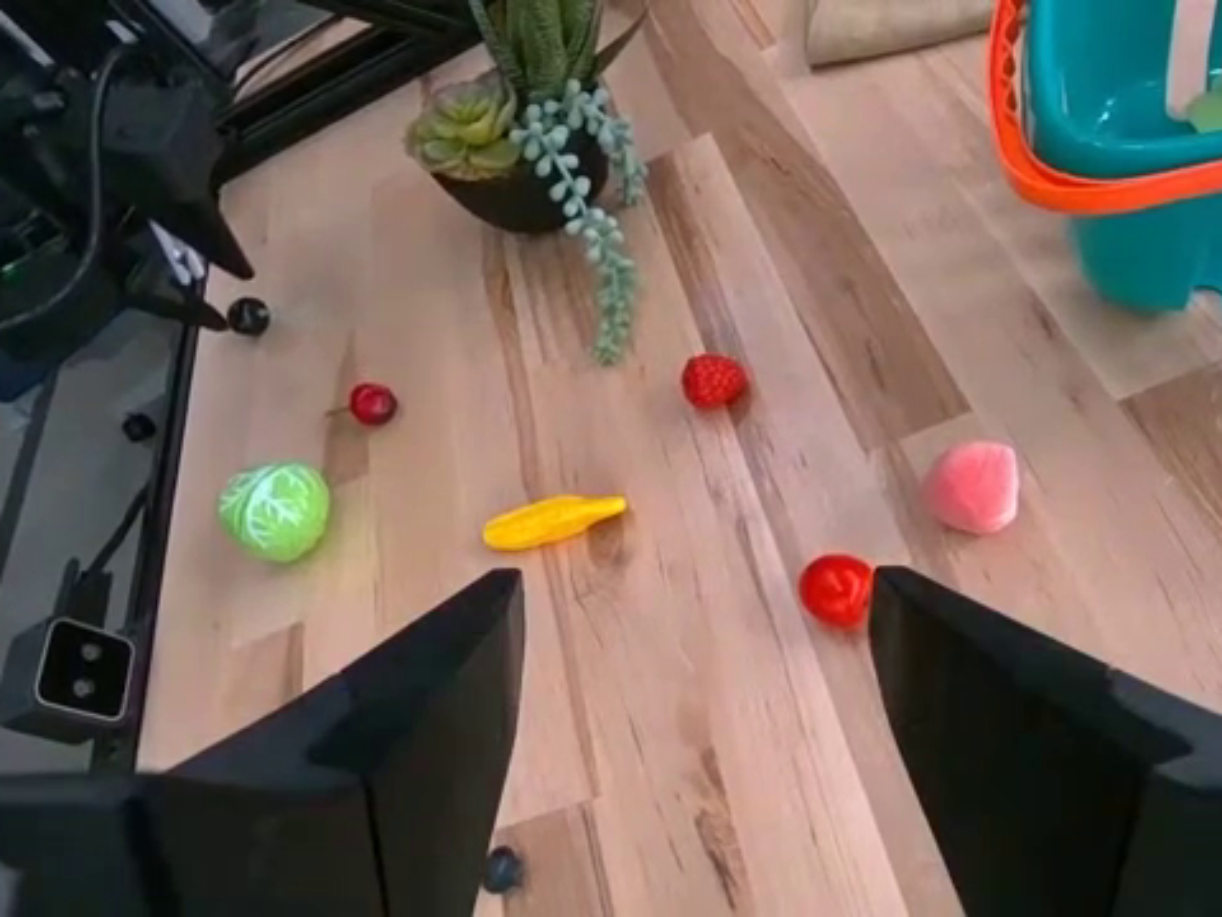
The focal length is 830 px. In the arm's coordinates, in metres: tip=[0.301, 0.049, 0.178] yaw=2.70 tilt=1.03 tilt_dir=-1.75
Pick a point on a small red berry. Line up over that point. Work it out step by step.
Small red berry: at (711, 378)
Where the gripper would land: (905, 847)
Gap right in the image ≈ -0.042 m
Gap up in the image ≈ 0.180 m
Image right, in the arm's axes = (cos(yaw), sin(yaw)) = (cos(2.70), sin(2.70)) = (-0.904, 0.427)
Image up, in the arm's axes = (-sin(yaw), cos(yaw)) = (-0.427, -0.904)
Move = gap right * image right + gap up * image up = -0.042 * (-0.904, 0.427) + 0.180 * (-0.427, -0.904) = (-0.039, -0.181) m
Goal = tip + move = (0.301, 0.049) + (-0.039, -0.181) = (0.262, -0.132) m
Distance to move = sqrt((-0.039)^2 + (-0.181)^2) = 0.185 m
Already lined up (within 0.02 m)? 0.185 >= 0.02, so no
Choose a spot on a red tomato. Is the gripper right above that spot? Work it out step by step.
Red tomato: at (836, 576)
Where the gripper would land: (905, 847)
Gap right in the image ≈ -0.005 m
Gap up in the image ≈ 0.083 m
Image right, in the arm's axes = (cos(yaw), sin(yaw)) = (cos(2.70), sin(2.70)) = (-0.904, 0.427)
Image up, in the arm's axes = (-sin(yaw), cos(yaw)) = (-0.427, -0.904)
Move = gap right * image right + gap up * image up = -0.005 * (-0.904, 0.427) + 0.083 * (-0.427, -0.904) = (-0.031, -0.077) m
Goal = tip + move = (0.301, 0.049) + (-0.031, -0.077) = (0.270, -0.028) m
Distance to move = sqrt((-0.031)^2 + (-0.077)^2) = 0.083 m
Lined up (within 0.02 m)? 0.083 >= 0.02, so no
